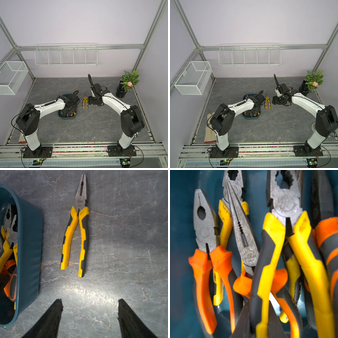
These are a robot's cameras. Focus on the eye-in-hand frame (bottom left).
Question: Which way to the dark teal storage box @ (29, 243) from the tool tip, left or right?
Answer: Left, no doubt.

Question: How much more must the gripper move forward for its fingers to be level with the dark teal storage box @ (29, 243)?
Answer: Approx. 10.0 centimeters.

